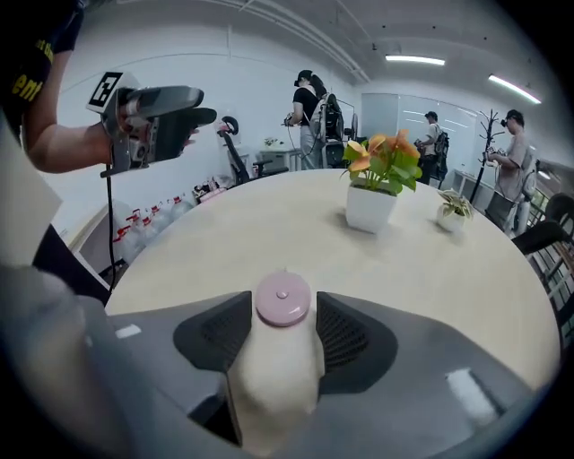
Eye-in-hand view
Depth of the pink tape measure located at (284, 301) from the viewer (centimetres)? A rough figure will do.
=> 10 centimetres
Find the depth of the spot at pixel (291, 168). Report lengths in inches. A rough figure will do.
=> 67 inches
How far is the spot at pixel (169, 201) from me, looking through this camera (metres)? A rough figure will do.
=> 1.14 metres
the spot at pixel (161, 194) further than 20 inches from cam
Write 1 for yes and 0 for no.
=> 1
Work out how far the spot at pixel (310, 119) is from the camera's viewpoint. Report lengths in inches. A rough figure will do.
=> 41 inches
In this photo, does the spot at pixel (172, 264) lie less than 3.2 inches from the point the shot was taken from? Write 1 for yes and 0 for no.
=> 0
